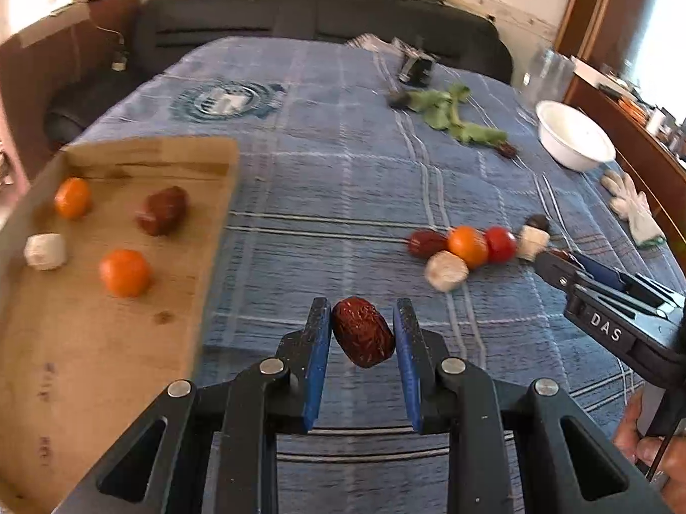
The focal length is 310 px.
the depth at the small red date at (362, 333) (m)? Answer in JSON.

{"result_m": 0.109}

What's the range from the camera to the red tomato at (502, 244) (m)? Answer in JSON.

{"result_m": 0.227}

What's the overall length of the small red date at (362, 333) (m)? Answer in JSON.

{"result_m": 0.028}

